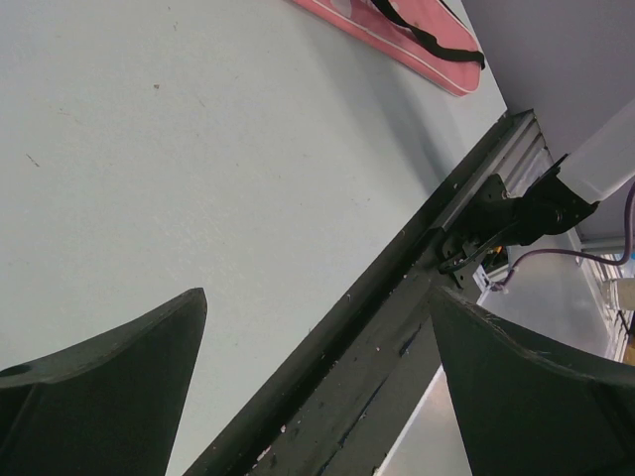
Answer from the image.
Could you check which is nearer to the camera, the surface at x=503, y=327 or the surface at x=280, y=16? The surface at x=503, y=327
Give me the range from the camera to the surface at x=430, y=201. [m] A rough figure will do. Around 0.51 m
Do you think the surface at x=233, y=249 or the surface at x=356, y=414 is closer to the camera? The surface at x=233, y=249
Give the depth of the surface at x=569, y=284 relative to the camera. [m] A rough figure will do. Around 0.72 m
